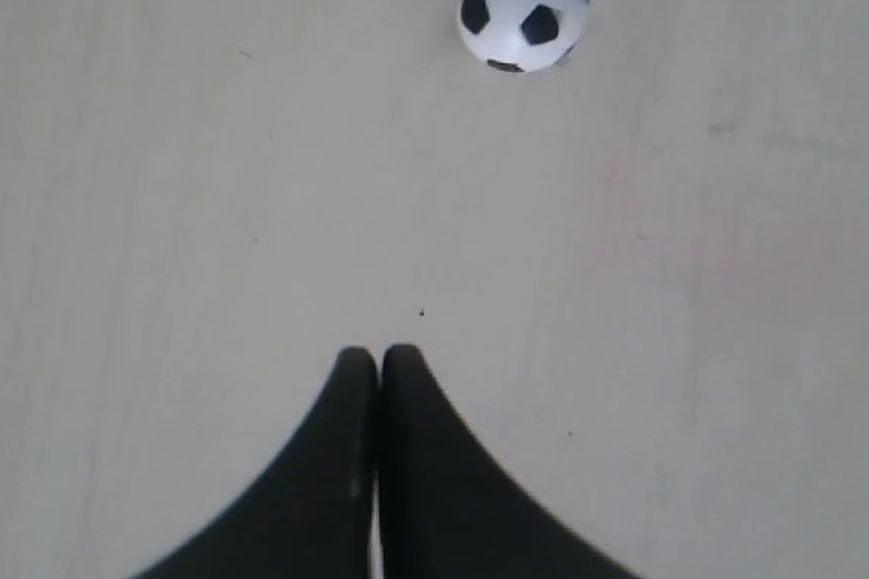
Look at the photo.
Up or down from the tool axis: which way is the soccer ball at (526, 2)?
up
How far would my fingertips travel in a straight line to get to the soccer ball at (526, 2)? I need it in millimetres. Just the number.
110
